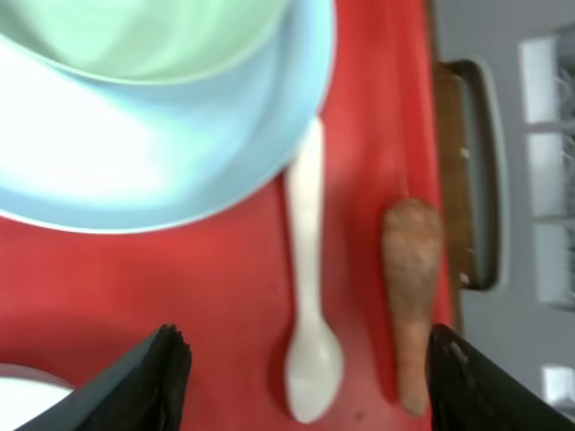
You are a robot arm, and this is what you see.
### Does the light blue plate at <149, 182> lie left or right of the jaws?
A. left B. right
A

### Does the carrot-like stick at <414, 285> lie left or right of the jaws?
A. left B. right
B

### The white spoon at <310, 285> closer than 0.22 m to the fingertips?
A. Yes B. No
A

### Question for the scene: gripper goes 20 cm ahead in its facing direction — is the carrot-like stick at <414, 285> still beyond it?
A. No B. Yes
A

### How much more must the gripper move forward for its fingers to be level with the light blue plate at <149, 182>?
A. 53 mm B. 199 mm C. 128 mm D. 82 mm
D

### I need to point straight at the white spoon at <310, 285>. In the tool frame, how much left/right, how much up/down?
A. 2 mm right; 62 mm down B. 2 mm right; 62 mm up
A

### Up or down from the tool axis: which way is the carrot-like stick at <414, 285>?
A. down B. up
A

